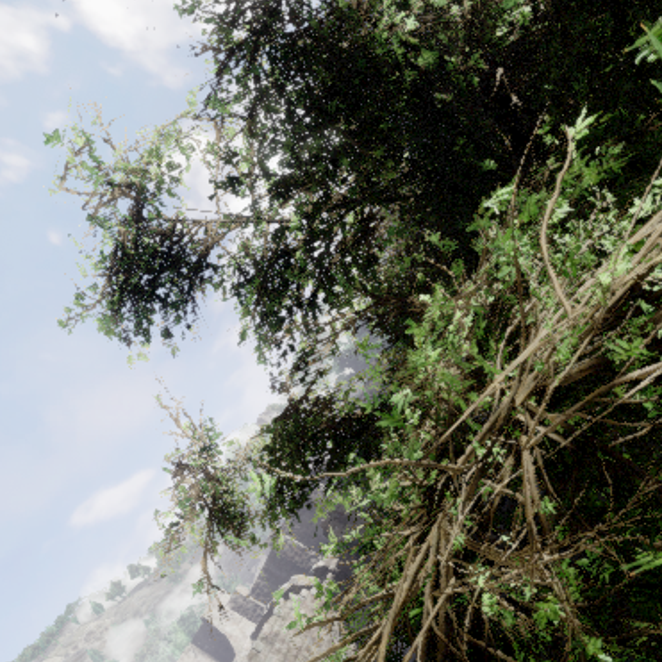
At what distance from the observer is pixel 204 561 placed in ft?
20.5

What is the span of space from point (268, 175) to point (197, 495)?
11.0 ft

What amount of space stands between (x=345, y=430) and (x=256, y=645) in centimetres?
2504

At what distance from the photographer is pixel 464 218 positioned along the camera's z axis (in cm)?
523

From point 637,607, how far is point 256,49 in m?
4.19

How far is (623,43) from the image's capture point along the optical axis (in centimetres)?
444

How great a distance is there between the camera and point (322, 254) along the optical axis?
6109 mm

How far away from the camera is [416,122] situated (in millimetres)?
4838

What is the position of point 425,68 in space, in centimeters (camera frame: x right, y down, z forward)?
(74, -202, 440)

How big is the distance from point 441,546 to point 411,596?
199 millimetres

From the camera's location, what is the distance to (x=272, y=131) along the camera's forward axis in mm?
4760

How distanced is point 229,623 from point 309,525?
42.3 feet

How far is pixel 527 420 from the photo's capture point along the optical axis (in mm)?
1254

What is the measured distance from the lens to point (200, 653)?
48.9 metres

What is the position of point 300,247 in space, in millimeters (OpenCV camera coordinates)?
(-248, -736, 5079)

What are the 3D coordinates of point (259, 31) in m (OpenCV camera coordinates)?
(-0.47, -2.06, 4.02)

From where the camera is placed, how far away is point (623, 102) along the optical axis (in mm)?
3591
